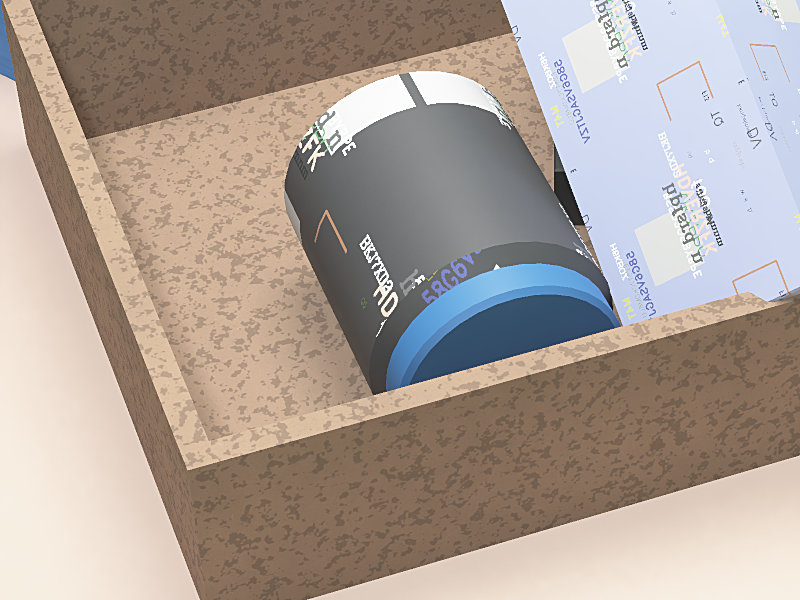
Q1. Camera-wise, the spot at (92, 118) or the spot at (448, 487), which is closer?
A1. the spot at (448, 487)

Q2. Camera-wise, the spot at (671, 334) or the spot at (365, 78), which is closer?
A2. the spot at (671, 334)

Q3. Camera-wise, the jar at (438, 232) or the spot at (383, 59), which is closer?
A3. the jar at (438, 232)

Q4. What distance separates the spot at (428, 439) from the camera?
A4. 83.5 cm

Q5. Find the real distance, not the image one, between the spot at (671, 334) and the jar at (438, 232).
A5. 8.3 cm

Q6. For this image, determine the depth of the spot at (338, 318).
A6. 90.0 cm

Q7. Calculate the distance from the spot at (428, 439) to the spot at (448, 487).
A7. 2.5 cm

